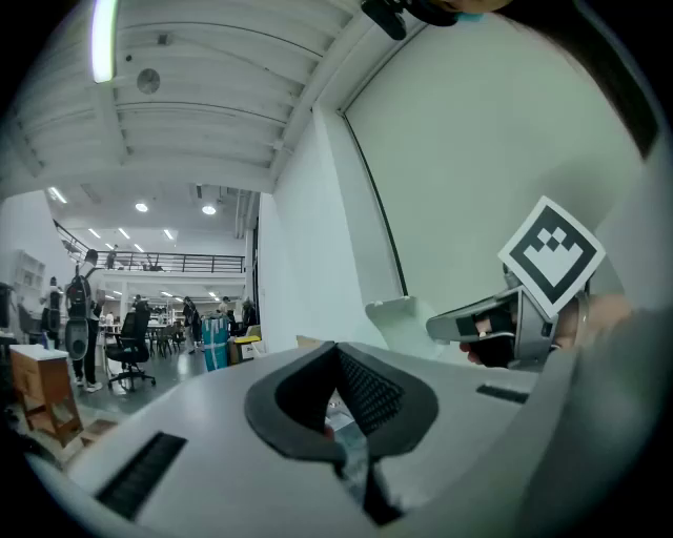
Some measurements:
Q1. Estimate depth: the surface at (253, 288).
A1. About 204.6 in from the camera.

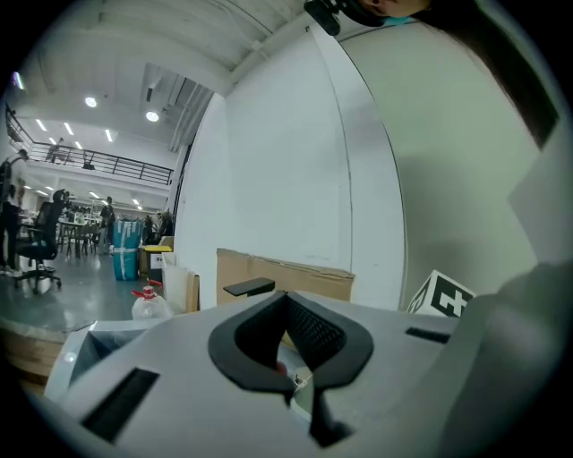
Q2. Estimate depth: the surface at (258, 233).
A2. About 17.6 in from the camera.

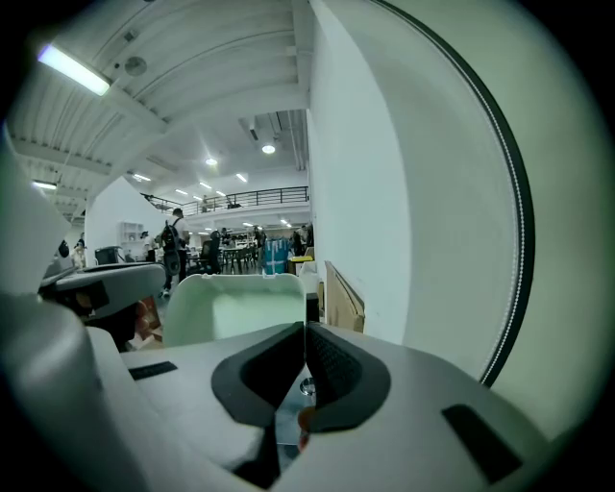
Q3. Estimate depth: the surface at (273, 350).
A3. About 2.8 in from the camera.

